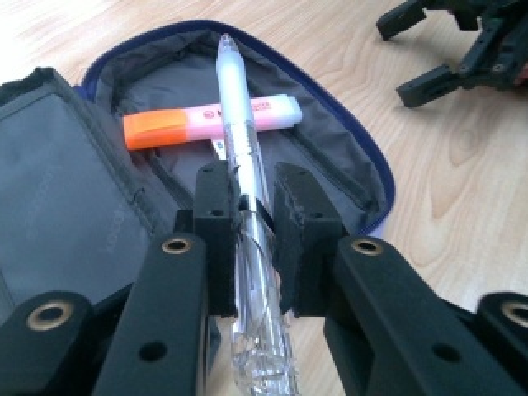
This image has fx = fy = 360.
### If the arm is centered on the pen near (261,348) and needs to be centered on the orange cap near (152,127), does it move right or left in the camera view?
Left.

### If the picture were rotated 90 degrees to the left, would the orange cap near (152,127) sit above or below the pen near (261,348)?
Below.

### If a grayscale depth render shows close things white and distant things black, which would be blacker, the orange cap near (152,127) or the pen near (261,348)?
The orange cap.

